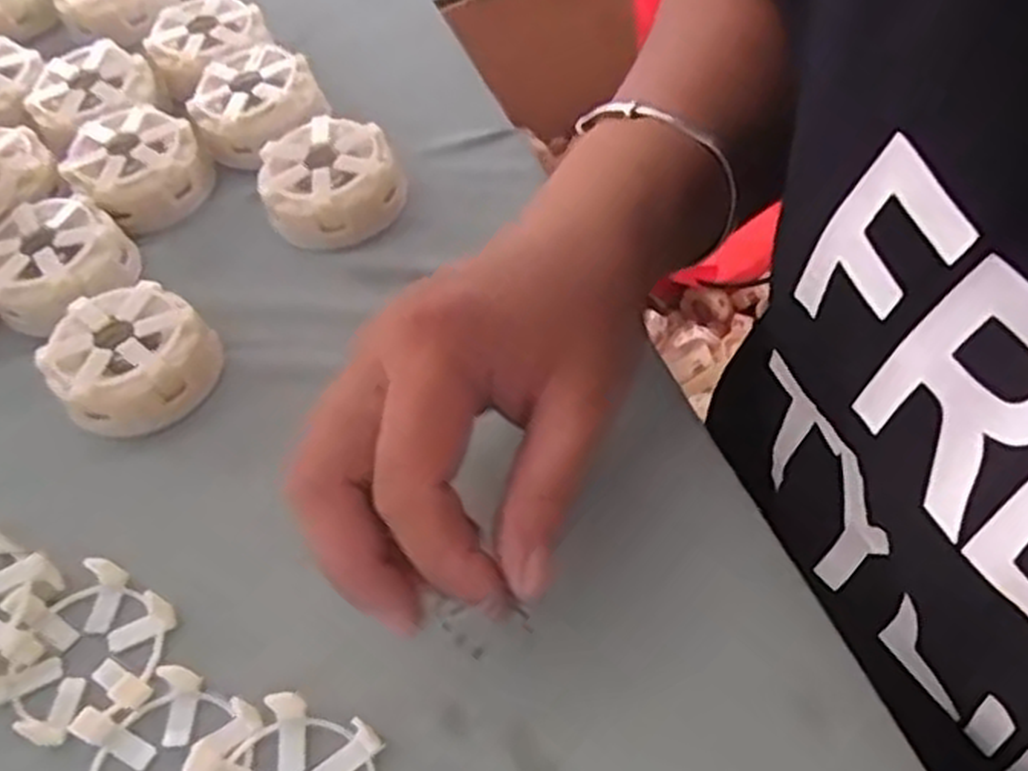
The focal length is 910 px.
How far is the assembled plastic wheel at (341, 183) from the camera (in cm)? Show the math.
Endpoints: (257, 183), (407, 183)
Real span ≈ 6.9 cm
Apparent span = 407 - 257 = 150 px
Distance from the camera = focal length × real span / apparent span = 910 × 6.9 / 150 = 41.9 cm
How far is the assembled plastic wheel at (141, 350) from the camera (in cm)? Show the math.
Endpoints: (70, 419), (194, 307)
Real span ≈ 6.8 cm
Apparent span = √((194 - 70)² + (419 - 307)²) = 167 px
Distance from the camera = focal length × real span / apparent span = 910 × 6.8 / 167 = 37.1 cm
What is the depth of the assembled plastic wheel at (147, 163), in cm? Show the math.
Endpoints: (89, 121), (195, 210)
Real span ≈ 6.7 cm
Apparent span = √((195 - 89)² + (210 - 121)²) = 138 px
Distance from the camera = focal length × real span / apparent span = 910 × 6.7 / 138 = 44.2 cm
